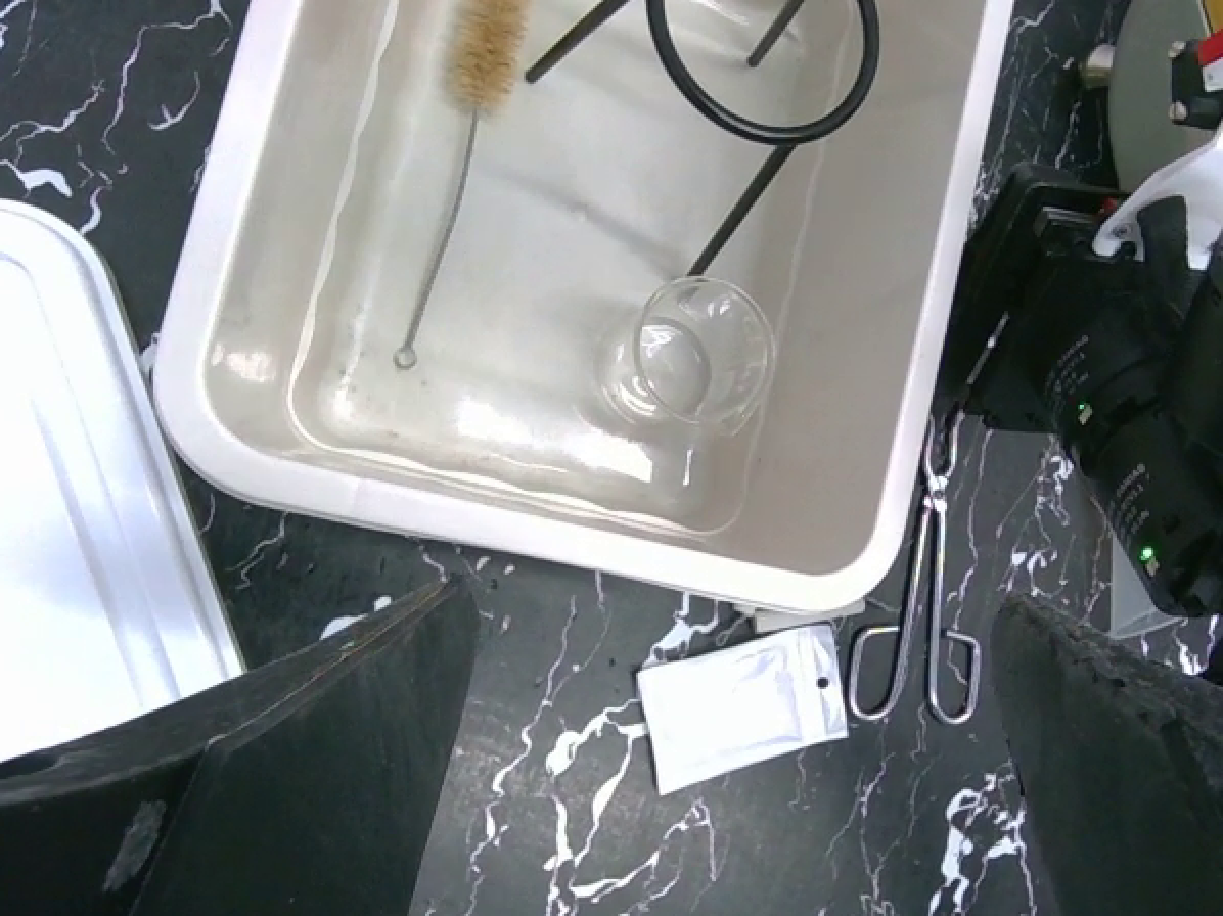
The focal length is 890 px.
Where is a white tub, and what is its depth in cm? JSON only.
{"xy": [459, 450], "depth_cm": 37.0}
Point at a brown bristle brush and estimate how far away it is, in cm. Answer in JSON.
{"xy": [493, 60], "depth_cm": 36.7}
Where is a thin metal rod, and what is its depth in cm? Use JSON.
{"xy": [784, 152], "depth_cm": 30.0}
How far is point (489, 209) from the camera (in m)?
0.374
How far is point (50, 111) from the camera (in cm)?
32.1
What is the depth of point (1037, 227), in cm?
29.9
